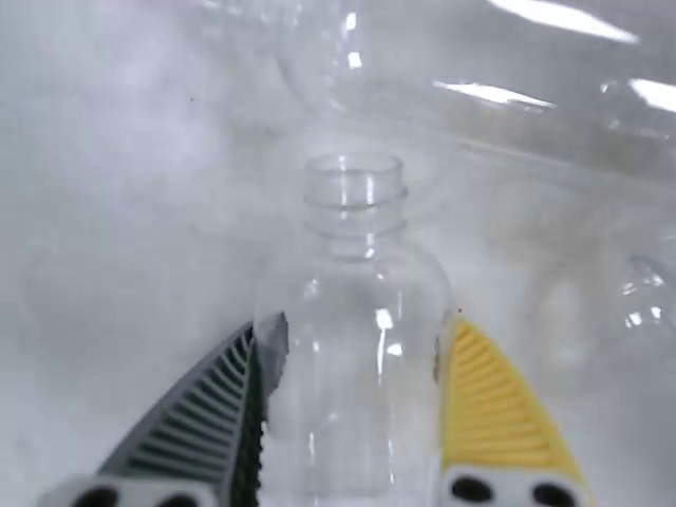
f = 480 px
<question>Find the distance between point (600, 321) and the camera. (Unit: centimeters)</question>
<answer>about 13.5 centimeters</answer>
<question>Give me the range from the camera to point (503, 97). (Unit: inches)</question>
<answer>about 4.7 inches</answer>
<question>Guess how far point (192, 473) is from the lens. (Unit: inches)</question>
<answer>about 3.3 inches</answer>
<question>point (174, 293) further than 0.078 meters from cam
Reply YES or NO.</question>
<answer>YES</answer>
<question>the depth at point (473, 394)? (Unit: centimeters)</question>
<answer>about 10.7 centimeters</answer>
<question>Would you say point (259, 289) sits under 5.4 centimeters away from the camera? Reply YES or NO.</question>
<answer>NO</answer>
